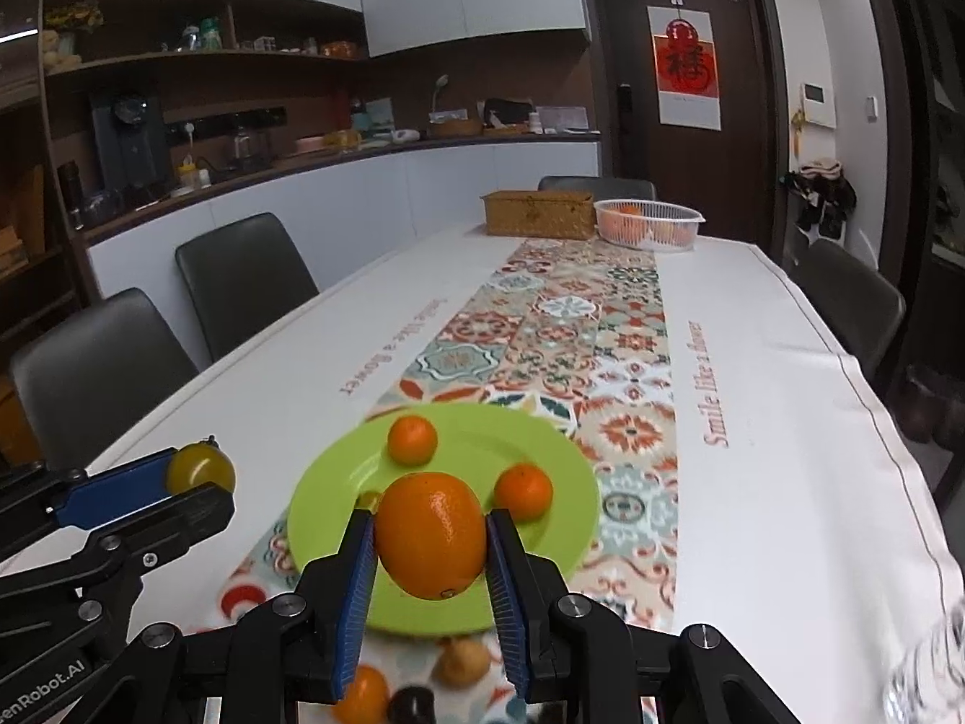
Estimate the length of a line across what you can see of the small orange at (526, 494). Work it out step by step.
Real size: about 3.8 cm
Edges: (502, 474), (546, 510)
Apparent size = sqrt((546 - 502)^2 + (510 - 474)^2) = 57 px
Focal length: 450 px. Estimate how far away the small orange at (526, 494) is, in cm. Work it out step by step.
Depth = focal length * real size / apparent size = 450 * 3.8 / 57 = 30.0 cm
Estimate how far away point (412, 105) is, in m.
1.955
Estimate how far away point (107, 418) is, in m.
0.706
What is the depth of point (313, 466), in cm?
34.4
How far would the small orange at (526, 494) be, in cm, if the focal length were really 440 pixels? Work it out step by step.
Depth = focal length * real size / apparent size = 440 * 3.8 / 57 = 29.3 cm
